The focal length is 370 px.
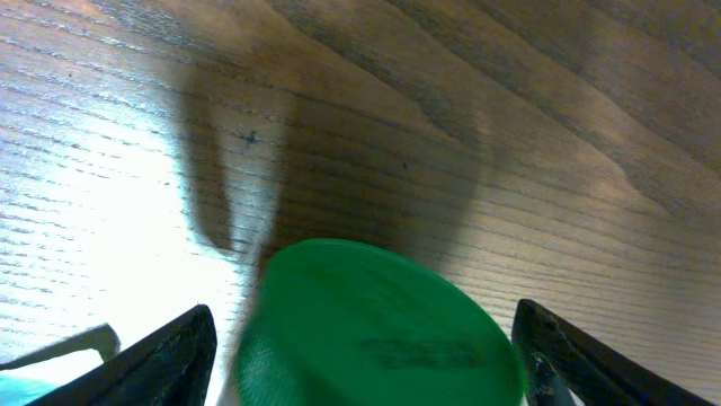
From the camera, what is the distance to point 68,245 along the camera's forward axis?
0.101m

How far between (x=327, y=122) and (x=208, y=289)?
64 mm

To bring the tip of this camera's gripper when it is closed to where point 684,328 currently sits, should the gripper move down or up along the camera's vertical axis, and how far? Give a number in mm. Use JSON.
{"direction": "down", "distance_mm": 28}

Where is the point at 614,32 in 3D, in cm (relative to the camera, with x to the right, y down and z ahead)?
(8.0, -5.3, 11.3)

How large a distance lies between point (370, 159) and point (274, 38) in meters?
0.042

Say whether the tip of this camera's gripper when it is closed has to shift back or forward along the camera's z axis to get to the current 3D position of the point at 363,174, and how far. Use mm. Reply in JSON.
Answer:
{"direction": "forward", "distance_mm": 17}

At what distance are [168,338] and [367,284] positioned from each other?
0.046m

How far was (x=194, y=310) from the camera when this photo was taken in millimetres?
88

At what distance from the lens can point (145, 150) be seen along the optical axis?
0.096m

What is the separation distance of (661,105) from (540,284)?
7.7 centimetres

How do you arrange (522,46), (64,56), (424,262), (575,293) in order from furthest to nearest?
(575,293) > (424,262) > (522,46) > (64,56)

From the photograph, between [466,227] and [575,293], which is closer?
[466,227]

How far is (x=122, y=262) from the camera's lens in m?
0.106

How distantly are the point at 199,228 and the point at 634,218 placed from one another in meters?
0.161

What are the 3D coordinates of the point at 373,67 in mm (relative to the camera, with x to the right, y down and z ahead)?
(5, -37, 101)

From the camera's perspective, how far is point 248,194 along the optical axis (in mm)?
106

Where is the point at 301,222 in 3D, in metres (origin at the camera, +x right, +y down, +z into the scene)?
(-0.017, 0.007, 0.113)

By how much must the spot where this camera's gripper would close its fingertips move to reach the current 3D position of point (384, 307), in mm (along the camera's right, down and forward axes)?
(7, -10, -8)

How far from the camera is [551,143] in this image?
123 millimetres

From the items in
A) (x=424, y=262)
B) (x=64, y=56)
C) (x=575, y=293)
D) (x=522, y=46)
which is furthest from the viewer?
(x=575, y=293)

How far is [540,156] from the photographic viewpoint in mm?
124

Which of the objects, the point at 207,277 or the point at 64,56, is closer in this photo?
the point at 64,56

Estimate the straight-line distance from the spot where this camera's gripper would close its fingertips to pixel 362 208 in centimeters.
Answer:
3.9

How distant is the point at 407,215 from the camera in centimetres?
12.1

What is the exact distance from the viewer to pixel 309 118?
0.103 m

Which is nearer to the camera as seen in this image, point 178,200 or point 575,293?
point 178,200
